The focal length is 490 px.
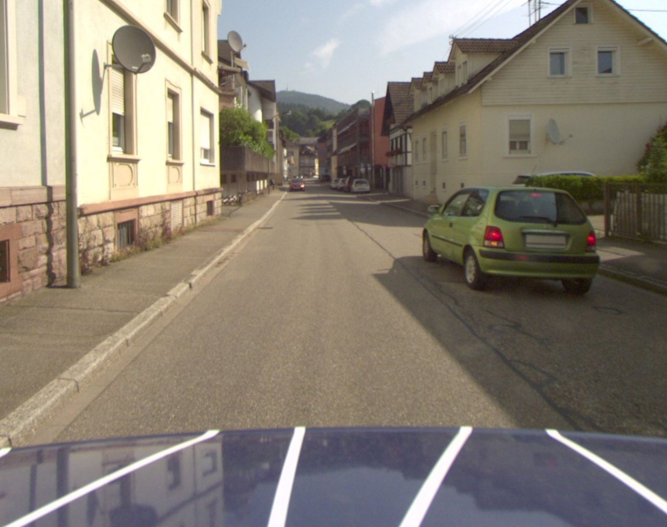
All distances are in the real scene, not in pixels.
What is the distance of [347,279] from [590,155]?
53.3 ft

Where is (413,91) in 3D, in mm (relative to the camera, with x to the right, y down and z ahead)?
(5110, -11230, 31025)

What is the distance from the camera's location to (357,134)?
206 feet

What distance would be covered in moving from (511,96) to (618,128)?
4475 millimetres

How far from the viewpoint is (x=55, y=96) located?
20.4ft

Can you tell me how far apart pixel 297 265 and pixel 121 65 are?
4842 mm

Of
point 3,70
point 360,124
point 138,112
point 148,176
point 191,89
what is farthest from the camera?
point 360,124

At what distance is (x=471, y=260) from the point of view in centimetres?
688

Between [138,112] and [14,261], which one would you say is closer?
[14,261]

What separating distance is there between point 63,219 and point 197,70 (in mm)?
9185

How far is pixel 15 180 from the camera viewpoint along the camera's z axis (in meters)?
5.50

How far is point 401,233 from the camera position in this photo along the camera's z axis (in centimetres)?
1478

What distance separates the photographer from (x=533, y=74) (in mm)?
19285

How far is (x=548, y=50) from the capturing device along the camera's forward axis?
62.8ft

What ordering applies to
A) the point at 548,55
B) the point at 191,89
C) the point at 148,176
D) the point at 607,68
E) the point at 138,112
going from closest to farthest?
the point at 138,112 < the point at 148,176 < the point at 191,89 < the point at 548,55 < the point at 607,68

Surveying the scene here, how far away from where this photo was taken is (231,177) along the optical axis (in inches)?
1218

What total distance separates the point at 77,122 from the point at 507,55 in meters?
17.1

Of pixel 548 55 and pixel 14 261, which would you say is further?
pixel 548 55

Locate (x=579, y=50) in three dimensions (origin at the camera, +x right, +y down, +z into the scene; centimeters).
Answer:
(977, -854, 1921)

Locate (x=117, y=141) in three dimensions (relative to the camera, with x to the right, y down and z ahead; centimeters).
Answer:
(-424, -238, 904)

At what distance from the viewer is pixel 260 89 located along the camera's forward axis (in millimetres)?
54242

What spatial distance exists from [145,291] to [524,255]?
511 cm

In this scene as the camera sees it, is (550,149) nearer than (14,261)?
No
